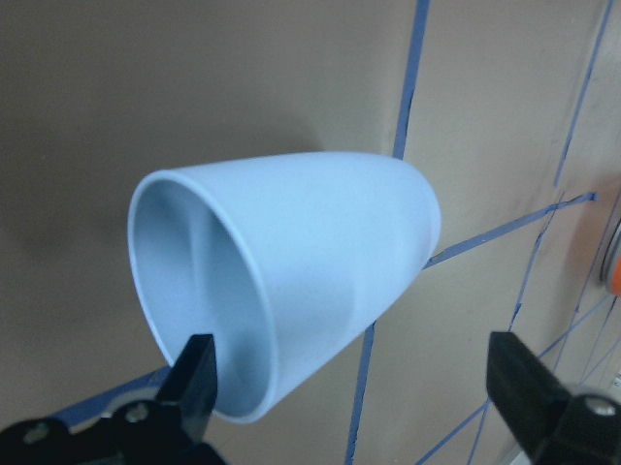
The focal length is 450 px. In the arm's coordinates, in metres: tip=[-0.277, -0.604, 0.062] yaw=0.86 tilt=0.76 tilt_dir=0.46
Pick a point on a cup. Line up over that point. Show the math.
Cup: pixel (277, 254)
Going straight down, the gripper lands at: (351, 340)
Gap right in the picture ≈ -0.028 m
Gap up in the picture ≈ 0.047 m
Picture right, in the arm's axes = (cos(yaw), sin(yaw)) = (cos(0.86), sin(0.86)) = (0.652, 0.758)
Picture up, in the arm's axes = (-sin(yaw), cos(yaw)) = (-0.758, 0.652)
Move = gap right × picture right + gap up × picture up = -0.028 × (0.652, 0.758) + 0.047 × (-0.758, 0.652) = (-0.054, 0.009) m
Target = tip + move = (-0.277, -0.604) + (-0.054, 0.009) = (-0.331, -0.595) m
Length of the move = √((-0.054)² + 0.009²) = 0.055 m
Lined up before moving (within 0.02 m)? 0.055 ≥ 0.02, so no
